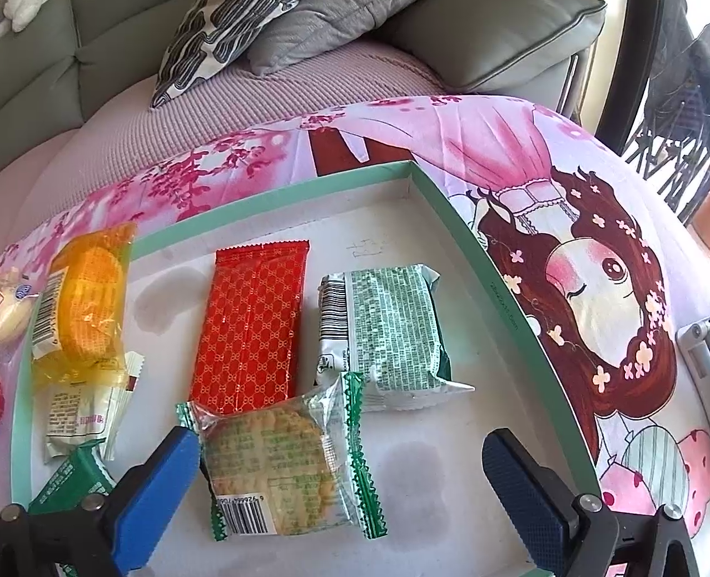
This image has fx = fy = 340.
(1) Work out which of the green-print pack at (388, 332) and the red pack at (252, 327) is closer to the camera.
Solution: I'd say the green-print pack.
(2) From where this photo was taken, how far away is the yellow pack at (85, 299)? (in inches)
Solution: Somewhere near 5.6 inches.
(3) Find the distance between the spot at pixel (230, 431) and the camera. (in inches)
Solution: 4.4 inches, roughly.
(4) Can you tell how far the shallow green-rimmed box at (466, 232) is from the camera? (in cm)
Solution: 17.8 centimetres or so.
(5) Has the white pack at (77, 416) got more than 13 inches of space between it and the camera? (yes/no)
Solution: No
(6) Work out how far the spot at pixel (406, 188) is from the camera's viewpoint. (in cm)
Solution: It's 22.3 centimetres away.
